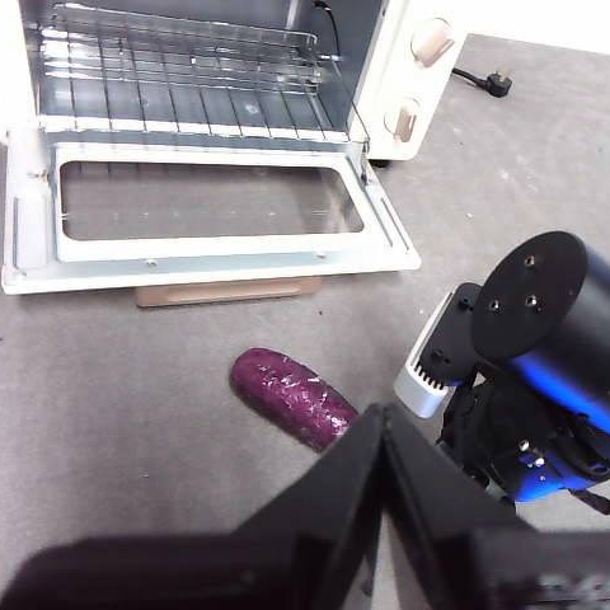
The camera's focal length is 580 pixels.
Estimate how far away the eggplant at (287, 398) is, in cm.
38.7
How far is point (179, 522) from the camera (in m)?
0.339
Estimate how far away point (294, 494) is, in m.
0.089
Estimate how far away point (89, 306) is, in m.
0.411
